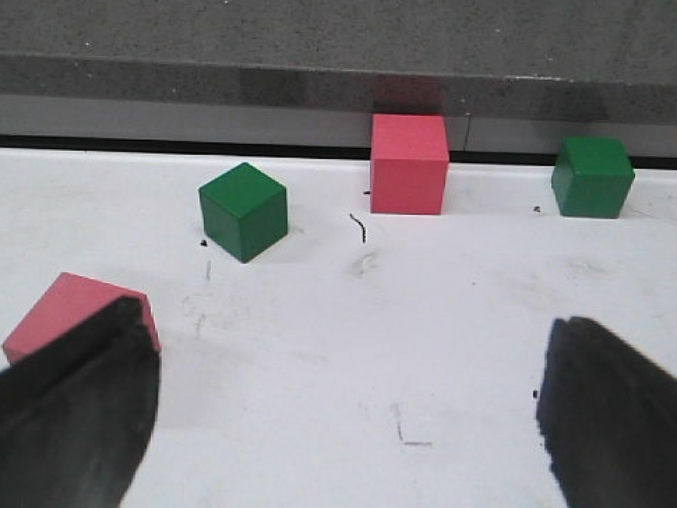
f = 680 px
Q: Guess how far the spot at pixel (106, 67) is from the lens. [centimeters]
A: Roughly 55.9 cm.
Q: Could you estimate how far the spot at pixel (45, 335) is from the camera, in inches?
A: Around 16.1 in.
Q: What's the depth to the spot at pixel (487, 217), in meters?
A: 0.569 m, roughly.
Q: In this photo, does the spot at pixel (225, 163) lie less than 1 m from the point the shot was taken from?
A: yes
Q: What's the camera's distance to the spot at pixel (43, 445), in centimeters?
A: I'd estimate 8.3 cm.
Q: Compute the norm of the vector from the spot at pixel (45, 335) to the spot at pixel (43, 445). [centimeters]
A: Around 35.3 cm, point to point.
